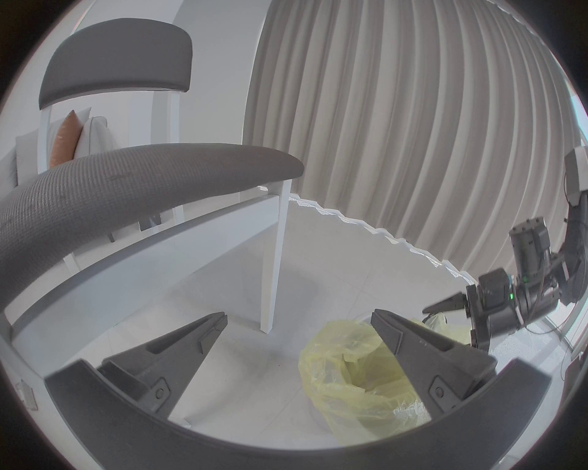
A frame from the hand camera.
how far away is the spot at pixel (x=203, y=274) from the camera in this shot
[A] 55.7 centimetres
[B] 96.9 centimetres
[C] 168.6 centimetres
[A] 55.7 centimetres

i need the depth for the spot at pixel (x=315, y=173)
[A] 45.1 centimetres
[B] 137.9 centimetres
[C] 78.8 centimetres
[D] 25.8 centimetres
[B] 137.9 centimetres

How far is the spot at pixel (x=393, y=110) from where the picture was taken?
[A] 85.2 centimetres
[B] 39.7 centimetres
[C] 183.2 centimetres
[A] 85.2 centimetres

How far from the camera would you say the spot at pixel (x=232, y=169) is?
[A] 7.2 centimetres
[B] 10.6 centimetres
[B] 10.6 centimetres

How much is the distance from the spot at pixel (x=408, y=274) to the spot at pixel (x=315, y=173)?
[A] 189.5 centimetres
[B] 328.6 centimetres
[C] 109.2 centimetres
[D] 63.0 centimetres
[C] 109.2 centimetres

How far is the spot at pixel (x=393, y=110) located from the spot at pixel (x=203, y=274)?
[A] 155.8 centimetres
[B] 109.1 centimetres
[A] 155.8 centimetres

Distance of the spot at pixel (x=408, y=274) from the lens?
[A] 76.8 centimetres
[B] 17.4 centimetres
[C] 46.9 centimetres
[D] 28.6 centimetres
[A] 76.8 centimetres

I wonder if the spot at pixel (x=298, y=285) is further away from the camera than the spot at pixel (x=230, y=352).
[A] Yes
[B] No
[A] Yes

